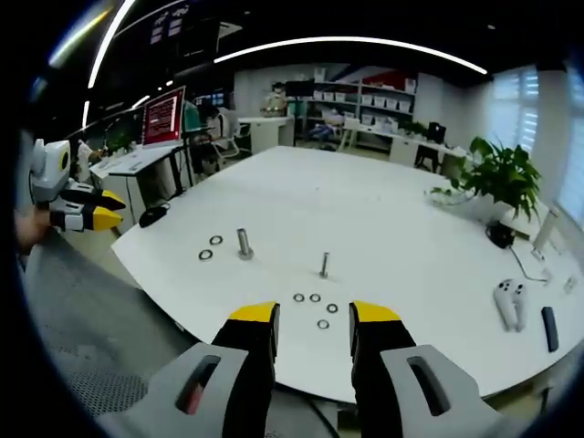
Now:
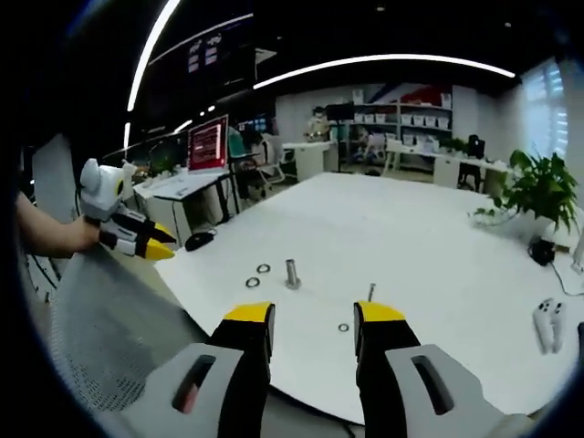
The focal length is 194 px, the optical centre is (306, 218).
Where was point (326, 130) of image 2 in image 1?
[283, 105]
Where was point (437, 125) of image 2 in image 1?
[398, 108]
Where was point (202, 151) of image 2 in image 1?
[157, 124]
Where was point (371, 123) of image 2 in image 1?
[331, 101]
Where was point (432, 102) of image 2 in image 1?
[395, 86]
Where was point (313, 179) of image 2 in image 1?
[267, 152]
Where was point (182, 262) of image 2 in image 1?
[136, 239]
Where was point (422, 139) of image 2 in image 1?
[382, 119]
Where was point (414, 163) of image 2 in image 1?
[371, 142]
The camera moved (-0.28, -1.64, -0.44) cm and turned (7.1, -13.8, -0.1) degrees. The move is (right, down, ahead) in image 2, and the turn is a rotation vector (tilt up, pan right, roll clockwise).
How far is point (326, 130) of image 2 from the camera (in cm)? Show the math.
Same point in image 1: (283, 105)
Lens distortion: too large to triangulate
Estimated depth ≈ 444.1 cm
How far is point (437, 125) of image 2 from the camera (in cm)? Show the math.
Same point in image 1: (398, 108)
Lens distortion: too large to triangulate
Estimated depth ≈ 362.3 cm
